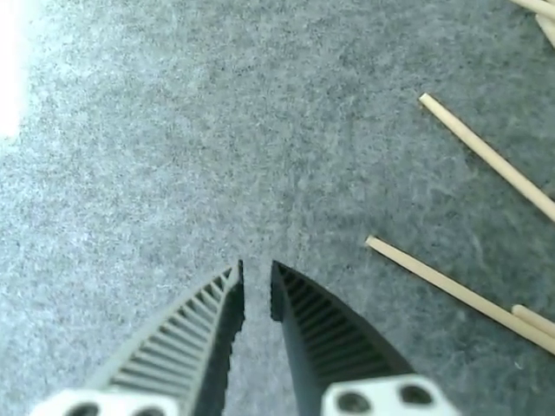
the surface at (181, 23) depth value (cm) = 21.9
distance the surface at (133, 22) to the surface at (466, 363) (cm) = 24.3
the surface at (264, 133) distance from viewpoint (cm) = 20.0
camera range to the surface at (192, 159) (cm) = 20.5
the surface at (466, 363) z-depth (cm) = 16.9
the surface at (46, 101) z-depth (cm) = 22.5
